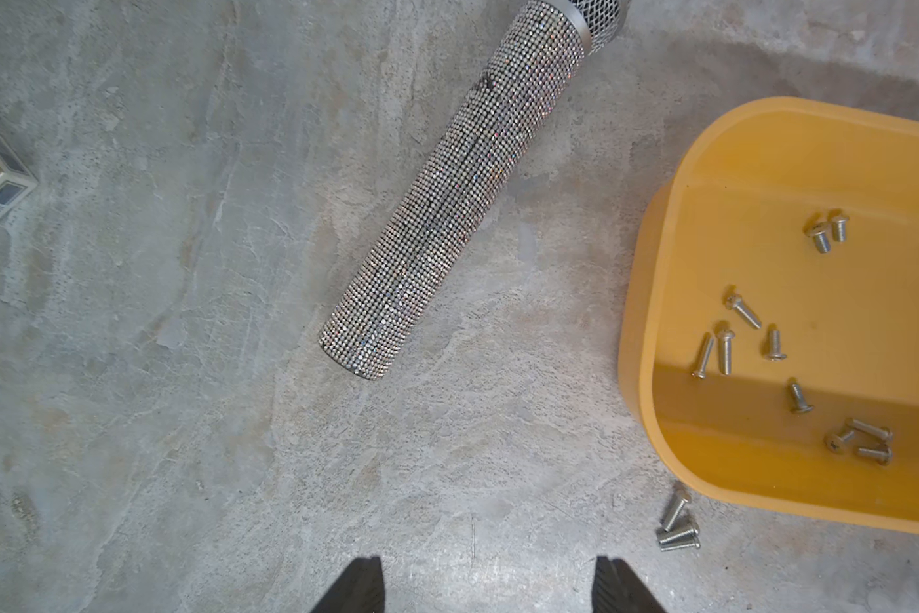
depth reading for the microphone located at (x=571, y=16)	20.0 cm
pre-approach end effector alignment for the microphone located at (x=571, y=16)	3.5 cm right and 11.3 cm up
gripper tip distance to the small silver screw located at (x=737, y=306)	21.0 cm
